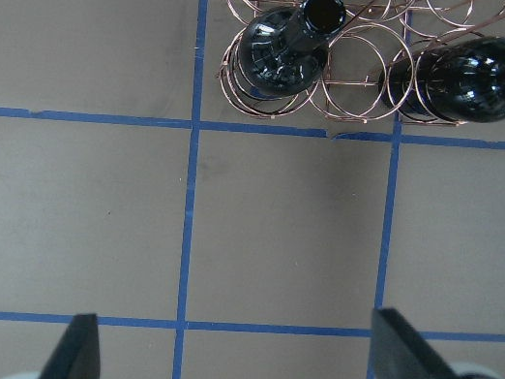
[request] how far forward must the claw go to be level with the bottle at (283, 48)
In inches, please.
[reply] 7.1 inches
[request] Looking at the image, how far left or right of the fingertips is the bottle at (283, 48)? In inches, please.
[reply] right by 2.0 inches
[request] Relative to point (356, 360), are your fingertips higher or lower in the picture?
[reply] higher
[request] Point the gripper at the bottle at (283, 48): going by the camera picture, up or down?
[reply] up
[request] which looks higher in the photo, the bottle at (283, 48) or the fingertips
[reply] the bottle at (283, 48)
